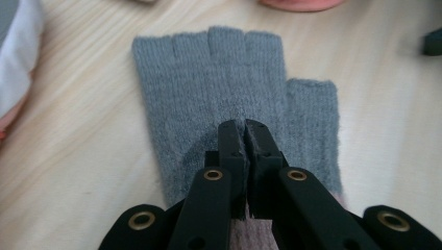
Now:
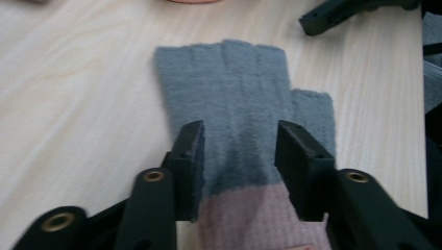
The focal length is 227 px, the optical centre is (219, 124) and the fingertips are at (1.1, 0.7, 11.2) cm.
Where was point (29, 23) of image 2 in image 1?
[137, 24]
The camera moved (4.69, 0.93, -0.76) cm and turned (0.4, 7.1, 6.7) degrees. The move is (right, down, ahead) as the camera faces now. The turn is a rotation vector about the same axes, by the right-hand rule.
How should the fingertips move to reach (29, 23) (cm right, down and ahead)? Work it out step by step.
Match in image 1: (137, 24)
Lens distortion: small
Corrected for the turn = (137, 24) rotated by (-0.4, -7.1, -6.7) degrees = (92, 33)
Disparity in x = 92 - 29 = 63 px
Pixels from centre = 92 - 219 = -127 px
Depth = (focal length * move right - pixels from centre * move ahead) / disparity = (227 * 4.69 - (-127) * (-0.76)) / 63 = (1064.63 - 96.52) / 63 = 968.11 / 63 = 15.4 cm
Right of the camera ~ -13.1 cm
Down from the camera ~ -6.9 cm
Offset = (right, down, depth) - fingertips = (-13.1, -6.9, 15.4) - (1.1, 0.7, 11.2) = (-14.2, -7.6, 4.2) cm
Between the fingers? no
